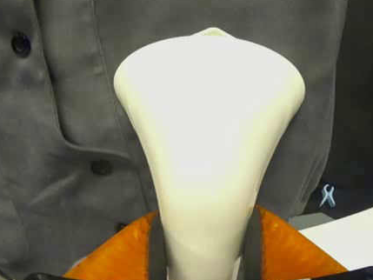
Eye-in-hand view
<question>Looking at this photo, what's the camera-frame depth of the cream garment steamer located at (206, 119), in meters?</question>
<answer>0.135</answer>
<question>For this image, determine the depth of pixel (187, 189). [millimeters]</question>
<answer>128</answer>
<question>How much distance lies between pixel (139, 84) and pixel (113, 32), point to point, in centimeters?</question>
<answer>4.5</answer>
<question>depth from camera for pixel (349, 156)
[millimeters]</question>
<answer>1110</answer>
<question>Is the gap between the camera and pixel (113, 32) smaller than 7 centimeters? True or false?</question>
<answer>false</answer>
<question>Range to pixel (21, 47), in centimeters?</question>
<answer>14.8</answer>
